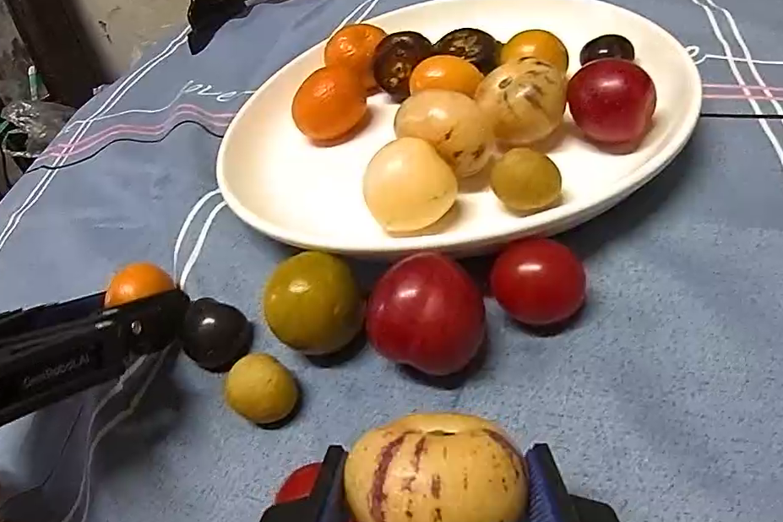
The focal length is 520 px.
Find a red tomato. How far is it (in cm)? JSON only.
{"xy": [538, 281], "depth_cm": 16.7}
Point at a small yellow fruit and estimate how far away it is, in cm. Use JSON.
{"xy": [261, 389], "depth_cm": 17.2}
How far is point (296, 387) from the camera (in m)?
0.180
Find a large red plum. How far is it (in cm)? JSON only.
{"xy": [426, 313], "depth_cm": 15.2}
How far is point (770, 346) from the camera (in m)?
0.154
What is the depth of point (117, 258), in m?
0.275
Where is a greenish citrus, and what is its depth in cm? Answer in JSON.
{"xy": [312, 302], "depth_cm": 17.5}
